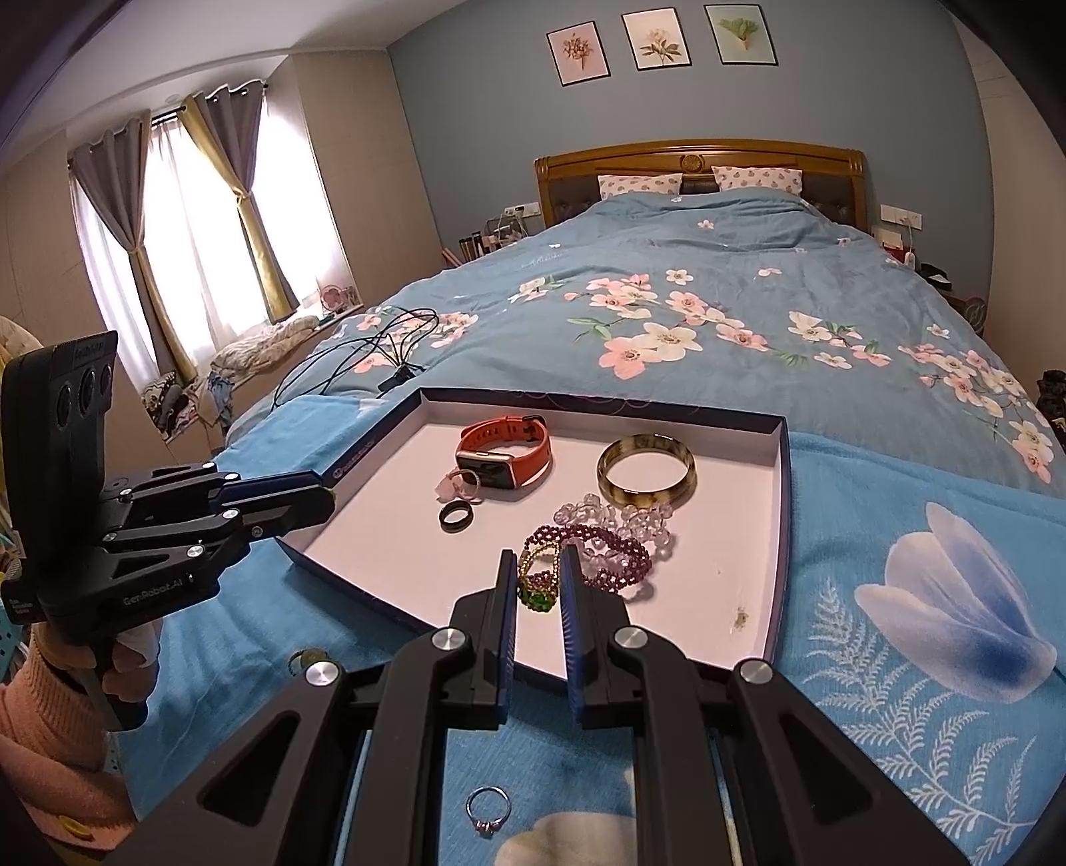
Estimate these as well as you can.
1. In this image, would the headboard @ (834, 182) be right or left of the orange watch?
Right.
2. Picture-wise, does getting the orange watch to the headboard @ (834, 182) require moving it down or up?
Up.
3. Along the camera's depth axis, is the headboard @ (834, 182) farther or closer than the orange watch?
Farther.
